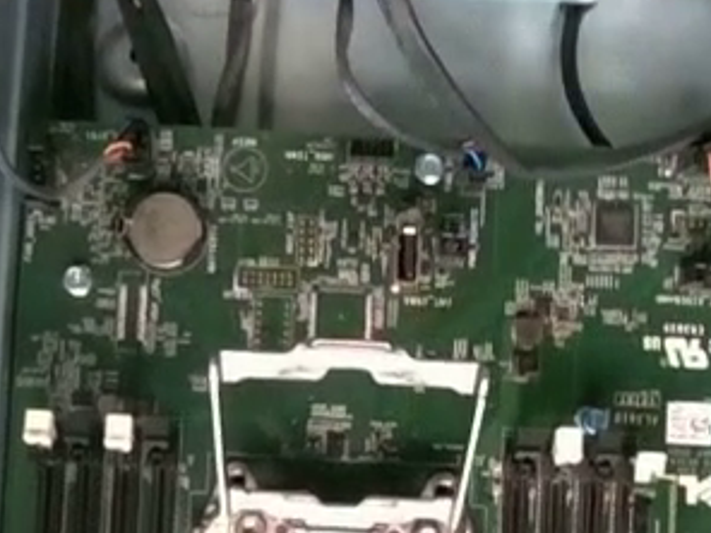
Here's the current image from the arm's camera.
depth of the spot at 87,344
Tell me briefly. Close to 25.7 centimetres.
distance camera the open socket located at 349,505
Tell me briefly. Close to 24.7 centimetres.
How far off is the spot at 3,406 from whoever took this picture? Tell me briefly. I'd estimate 25.1 centimetres.
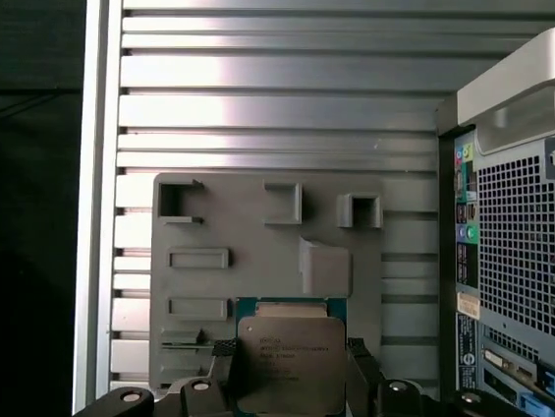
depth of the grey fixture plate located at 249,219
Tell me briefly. Close to 37.1 centimetres.
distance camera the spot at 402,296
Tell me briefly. Close to 37.7 centimetres.
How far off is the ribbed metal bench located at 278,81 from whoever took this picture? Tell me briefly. I'd estimate 38.1 centimetres.
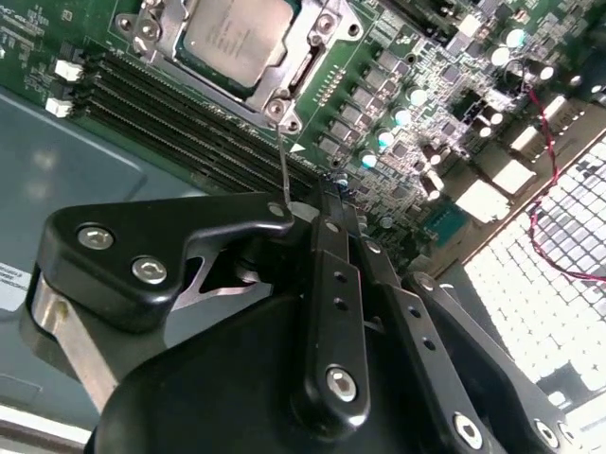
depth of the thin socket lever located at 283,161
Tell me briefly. Close to 21.0 centimetres.
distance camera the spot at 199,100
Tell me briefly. Close to 19.7 centimetres.
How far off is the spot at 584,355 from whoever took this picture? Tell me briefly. I'd estimate 13.3 centimetres.
